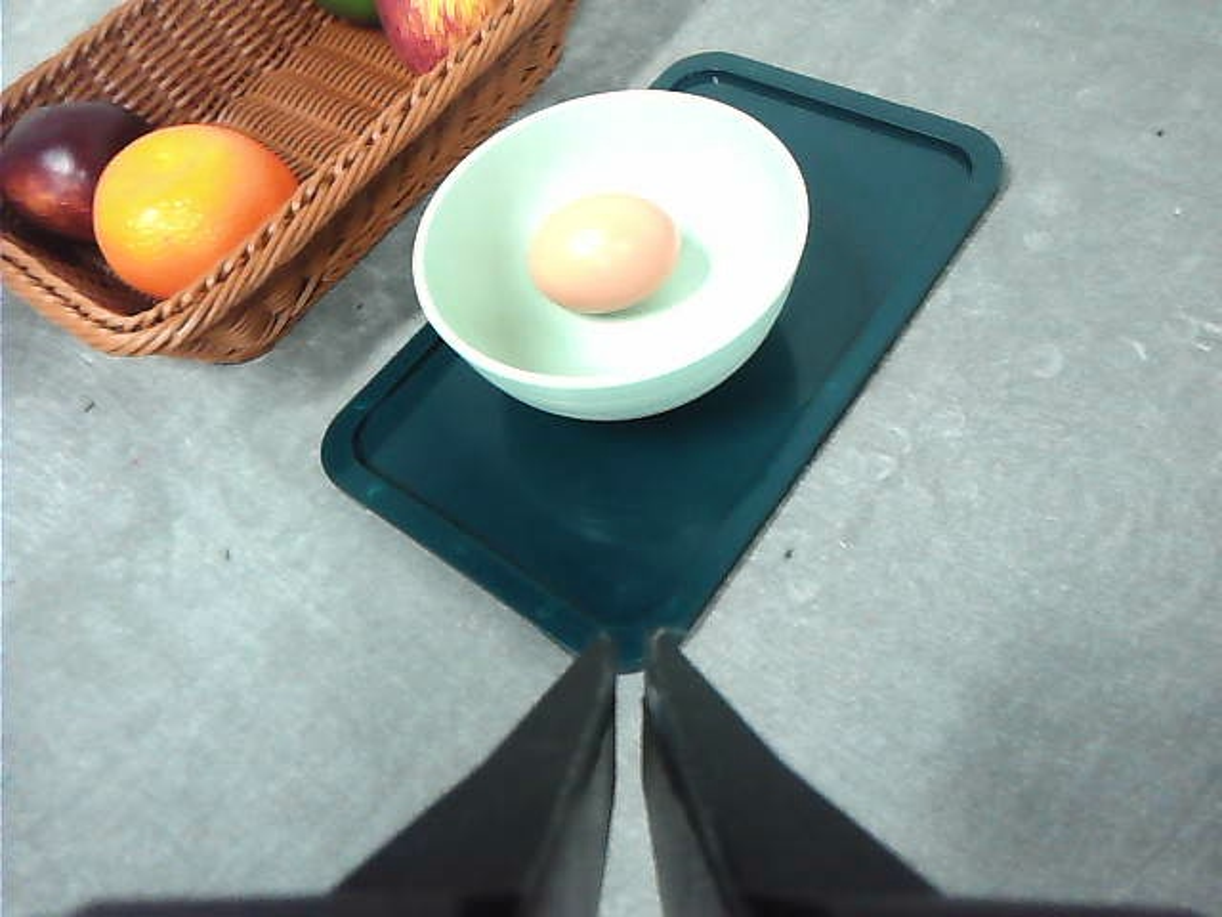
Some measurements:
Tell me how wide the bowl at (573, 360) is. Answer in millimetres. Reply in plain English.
Maybe 133 millimetres.

